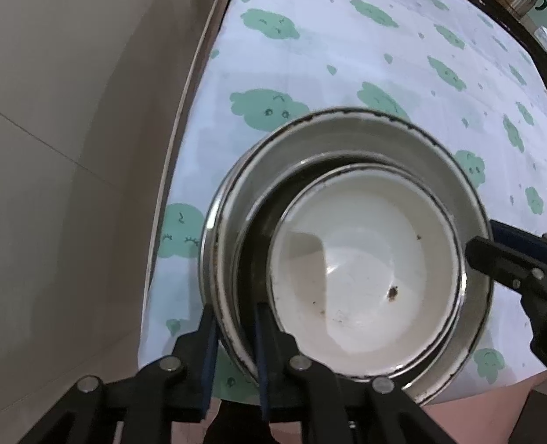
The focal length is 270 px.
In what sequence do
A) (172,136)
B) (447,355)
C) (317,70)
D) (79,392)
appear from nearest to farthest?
(79,392) → (447,355) → (317,70) → (172,136)

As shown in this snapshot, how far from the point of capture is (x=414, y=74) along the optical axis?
25.7cm

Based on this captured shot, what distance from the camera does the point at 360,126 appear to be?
5.27 inches

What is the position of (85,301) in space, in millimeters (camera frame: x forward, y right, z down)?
(440, -389, 162)

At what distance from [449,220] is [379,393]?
0.120 metres

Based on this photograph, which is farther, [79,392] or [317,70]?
[317,70]

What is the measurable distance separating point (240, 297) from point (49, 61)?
0.416 m

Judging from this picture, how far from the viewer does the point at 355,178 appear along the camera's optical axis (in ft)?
0.447

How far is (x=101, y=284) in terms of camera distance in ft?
1.682

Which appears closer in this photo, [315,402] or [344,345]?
[315,402]

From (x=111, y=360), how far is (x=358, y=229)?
74.3cm

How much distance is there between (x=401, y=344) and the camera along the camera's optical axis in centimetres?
13.2

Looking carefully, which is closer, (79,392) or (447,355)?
(79,392)

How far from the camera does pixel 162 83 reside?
67.8cm

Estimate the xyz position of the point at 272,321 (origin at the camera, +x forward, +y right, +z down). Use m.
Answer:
(0.102, 0.000, 0.040)

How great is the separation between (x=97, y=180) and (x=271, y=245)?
488 millimetres

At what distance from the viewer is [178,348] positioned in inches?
3.22

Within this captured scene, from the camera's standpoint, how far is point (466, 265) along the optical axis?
136mm

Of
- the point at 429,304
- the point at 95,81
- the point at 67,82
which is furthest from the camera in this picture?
the point at 95,81

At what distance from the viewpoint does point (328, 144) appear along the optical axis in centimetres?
13.8

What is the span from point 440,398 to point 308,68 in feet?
1.140

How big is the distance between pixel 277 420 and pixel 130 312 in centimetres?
80.3

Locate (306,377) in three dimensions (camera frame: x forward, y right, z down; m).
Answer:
(0.069, 0.011, 0.045)
